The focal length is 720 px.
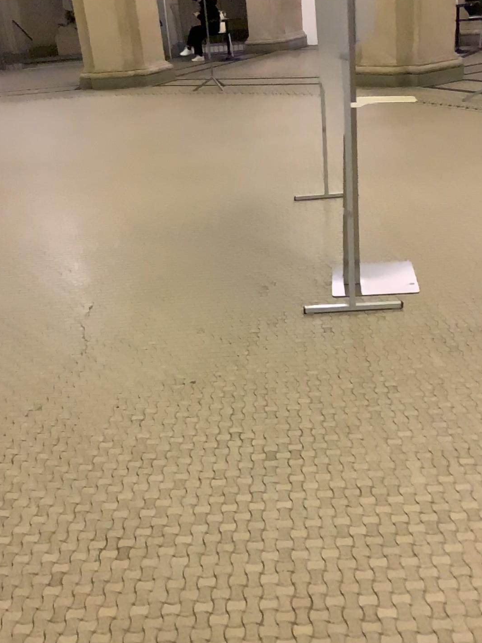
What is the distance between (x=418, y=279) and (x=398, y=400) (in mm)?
1086

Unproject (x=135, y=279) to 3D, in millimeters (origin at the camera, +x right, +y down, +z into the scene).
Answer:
(-547, -219, 3739)

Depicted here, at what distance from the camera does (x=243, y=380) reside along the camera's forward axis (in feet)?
8.79

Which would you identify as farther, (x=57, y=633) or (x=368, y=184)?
(x=368, y=184)

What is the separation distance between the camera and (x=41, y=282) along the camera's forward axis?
151 inches

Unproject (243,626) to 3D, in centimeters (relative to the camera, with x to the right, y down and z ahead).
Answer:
(1, 71, 165)

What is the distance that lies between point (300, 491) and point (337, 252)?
195 centimetres

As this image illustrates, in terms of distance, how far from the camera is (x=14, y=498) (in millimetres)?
2168

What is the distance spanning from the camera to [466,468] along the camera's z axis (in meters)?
2.08

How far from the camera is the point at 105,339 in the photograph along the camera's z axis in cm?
312

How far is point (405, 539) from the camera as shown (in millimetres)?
1845

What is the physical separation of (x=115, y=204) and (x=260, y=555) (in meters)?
3.58

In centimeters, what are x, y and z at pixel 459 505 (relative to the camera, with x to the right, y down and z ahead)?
(60, 51, 194)

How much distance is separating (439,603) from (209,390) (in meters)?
1.22

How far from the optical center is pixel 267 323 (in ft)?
10.2

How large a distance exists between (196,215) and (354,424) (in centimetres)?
259

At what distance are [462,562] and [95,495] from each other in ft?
3.49

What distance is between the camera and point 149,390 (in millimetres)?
2676

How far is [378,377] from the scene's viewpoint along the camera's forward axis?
2.60m
